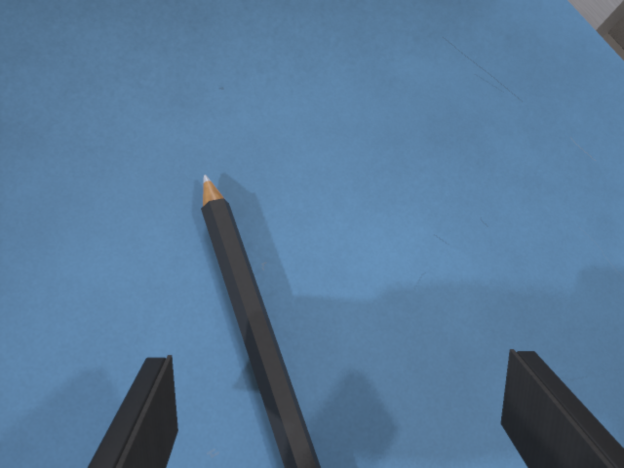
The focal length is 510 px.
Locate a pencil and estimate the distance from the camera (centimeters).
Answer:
(257, 333), 12.9 centimeters

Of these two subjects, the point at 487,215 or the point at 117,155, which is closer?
the point at 117,155

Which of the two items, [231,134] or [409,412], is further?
[231,134]

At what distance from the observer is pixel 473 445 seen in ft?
0.455

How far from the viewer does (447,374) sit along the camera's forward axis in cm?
14.6

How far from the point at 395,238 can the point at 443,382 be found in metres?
0.046

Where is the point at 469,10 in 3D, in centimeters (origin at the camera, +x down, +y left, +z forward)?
(-10.1, -7.1, 23.1)

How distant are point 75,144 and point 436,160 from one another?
0.119m

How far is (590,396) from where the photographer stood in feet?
0.509

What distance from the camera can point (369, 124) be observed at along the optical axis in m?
0.183

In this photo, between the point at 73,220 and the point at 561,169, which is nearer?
the point at 73,220

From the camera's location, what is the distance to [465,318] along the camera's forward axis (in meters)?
0.156

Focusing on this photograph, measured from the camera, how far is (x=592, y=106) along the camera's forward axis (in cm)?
22.2

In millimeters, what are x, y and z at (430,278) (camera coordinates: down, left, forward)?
(14, -37, 160)

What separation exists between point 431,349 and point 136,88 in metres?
0.122

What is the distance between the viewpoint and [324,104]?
0.595ft

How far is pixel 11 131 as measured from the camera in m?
0.145

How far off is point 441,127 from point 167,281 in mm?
116
